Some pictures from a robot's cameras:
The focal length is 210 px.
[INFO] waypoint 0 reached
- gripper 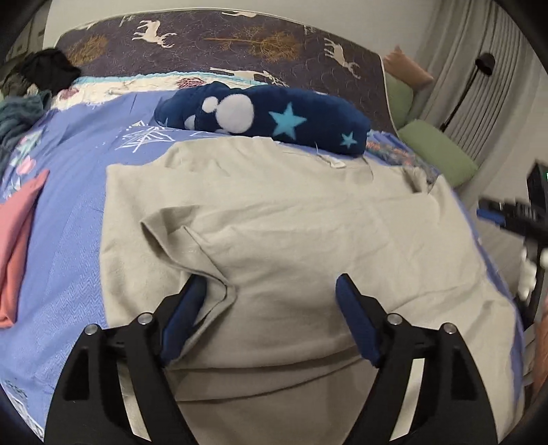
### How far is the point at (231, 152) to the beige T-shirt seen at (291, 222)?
0.102 metres

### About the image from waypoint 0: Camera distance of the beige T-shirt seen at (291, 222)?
0.160 metres

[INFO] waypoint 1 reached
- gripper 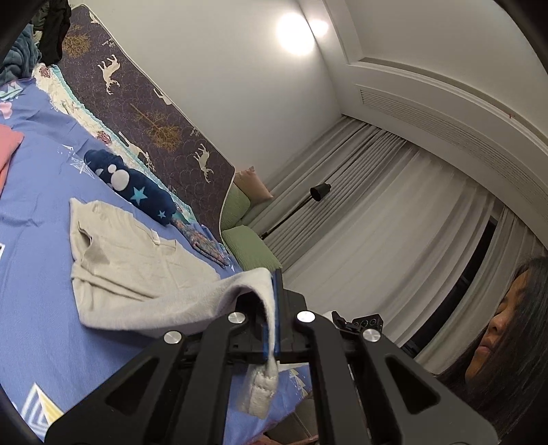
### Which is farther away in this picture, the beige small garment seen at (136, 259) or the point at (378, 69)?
The point at (378, 69)

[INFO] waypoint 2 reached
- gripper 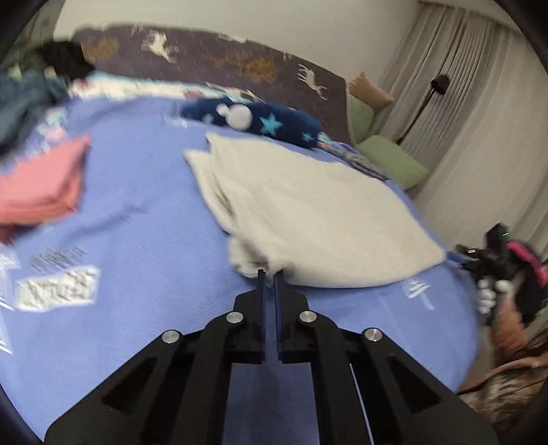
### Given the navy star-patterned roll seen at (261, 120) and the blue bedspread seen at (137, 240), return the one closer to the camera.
The blue bedspread

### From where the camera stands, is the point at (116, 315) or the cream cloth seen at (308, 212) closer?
The point at (116, 315)

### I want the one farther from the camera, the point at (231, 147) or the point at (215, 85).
The point at (215, 85)

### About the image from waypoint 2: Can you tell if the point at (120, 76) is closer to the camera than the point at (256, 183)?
No

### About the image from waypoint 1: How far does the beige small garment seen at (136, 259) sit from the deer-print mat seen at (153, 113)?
1.128 metres

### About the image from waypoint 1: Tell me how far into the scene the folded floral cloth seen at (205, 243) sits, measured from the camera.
0.745 metres

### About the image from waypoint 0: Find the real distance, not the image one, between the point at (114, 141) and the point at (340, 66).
1.103 metres

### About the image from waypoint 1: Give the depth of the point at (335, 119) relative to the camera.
2.240 metres

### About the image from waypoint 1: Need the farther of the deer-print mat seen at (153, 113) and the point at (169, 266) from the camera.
The deer-print mat seen at (153, 113)

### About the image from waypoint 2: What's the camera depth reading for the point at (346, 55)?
1.177 metres

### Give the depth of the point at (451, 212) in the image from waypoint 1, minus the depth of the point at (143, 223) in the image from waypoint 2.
1.087 metres

